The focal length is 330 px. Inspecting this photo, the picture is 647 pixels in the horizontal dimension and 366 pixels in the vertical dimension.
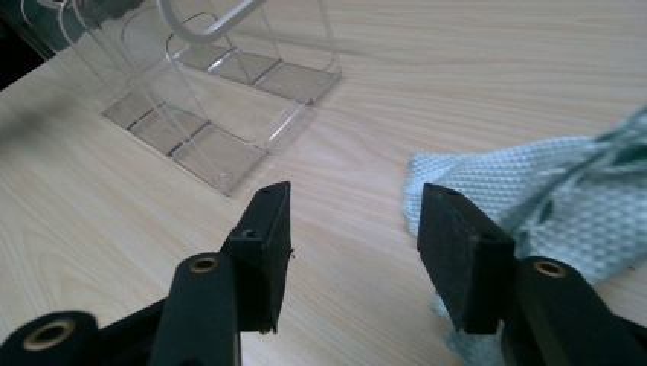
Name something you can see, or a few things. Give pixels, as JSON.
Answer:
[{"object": "pale blue cloth", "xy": [550, 206]}]

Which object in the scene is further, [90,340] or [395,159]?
[395,159]

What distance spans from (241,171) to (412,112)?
0.438 ft

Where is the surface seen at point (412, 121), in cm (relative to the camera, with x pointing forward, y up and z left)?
(23.5, 4.4, -6.3)

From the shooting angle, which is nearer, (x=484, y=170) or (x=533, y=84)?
(x=484, y=170)

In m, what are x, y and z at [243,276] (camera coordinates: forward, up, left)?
(0.072, -0.020, 0.017)

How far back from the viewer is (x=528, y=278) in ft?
0.203

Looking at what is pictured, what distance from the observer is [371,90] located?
0.879 ft

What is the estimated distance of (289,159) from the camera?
0.803 feet

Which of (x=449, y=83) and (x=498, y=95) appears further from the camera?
(x=449, y=83)

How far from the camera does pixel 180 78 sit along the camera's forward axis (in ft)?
1.207

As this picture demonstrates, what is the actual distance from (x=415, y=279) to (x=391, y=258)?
1.7 cm

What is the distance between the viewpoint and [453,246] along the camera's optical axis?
78 mm

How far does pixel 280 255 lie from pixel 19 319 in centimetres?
24.5

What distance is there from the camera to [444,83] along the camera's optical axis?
0.822 feet

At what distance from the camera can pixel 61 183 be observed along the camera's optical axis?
304 millimetres

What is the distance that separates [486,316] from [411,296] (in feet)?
0.312

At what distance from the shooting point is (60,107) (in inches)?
16.08
